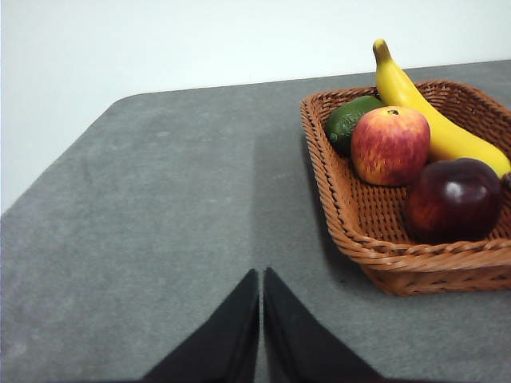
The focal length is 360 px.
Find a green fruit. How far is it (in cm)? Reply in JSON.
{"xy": [350, 120], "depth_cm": 37.2}
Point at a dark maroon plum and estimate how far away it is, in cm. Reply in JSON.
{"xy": [453, 199], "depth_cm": 24.0}
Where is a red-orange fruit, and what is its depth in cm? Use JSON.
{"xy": [389, 145], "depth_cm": 31.1}
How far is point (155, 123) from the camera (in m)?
0.571
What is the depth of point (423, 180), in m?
0.260
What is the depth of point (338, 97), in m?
0.431
